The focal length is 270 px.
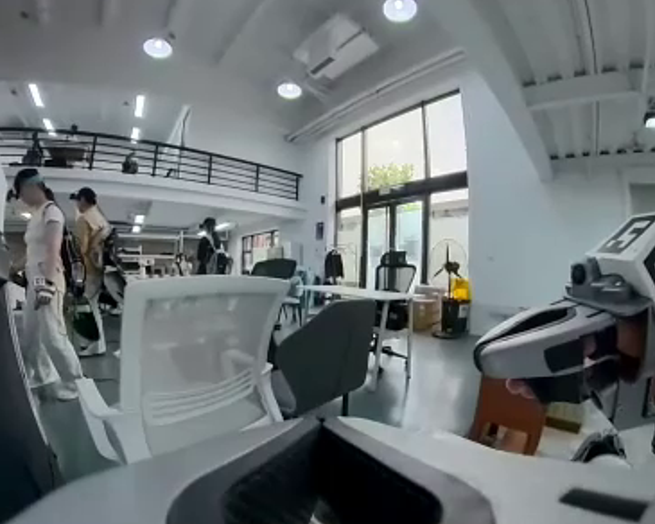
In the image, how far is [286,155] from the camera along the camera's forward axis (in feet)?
21.568

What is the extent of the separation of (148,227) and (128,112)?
2.501 m

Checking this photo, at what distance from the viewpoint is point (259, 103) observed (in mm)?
5864

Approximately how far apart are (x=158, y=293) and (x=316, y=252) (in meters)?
5.917

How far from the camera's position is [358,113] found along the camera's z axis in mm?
5403

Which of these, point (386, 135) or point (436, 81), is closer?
point (436, 81)

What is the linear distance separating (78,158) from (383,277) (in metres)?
5.625

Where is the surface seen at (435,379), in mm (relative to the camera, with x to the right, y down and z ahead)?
(1010, 1076, 2286)

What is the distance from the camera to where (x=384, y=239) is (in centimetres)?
540.1

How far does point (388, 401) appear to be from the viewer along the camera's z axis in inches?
72.33

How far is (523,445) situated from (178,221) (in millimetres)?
6829

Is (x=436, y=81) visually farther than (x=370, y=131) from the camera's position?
No

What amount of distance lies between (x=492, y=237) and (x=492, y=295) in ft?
2.856

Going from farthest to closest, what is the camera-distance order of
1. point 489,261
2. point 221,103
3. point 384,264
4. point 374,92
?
point 221,103, point 374,92, point 489,261, point 384,264

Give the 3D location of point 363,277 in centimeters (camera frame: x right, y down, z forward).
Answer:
(75.9, 31.7, 568.5)

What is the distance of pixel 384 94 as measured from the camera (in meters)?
4.845

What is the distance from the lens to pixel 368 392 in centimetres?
197.2

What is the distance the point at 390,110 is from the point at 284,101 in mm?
2681

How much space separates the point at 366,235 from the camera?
570.5cm

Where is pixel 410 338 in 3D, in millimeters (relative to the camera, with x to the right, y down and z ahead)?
(728, 660, 2264)

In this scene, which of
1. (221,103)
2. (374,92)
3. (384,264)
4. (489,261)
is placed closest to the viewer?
(384,264)

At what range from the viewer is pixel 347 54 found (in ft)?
14.732

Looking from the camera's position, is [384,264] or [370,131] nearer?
[384,264]
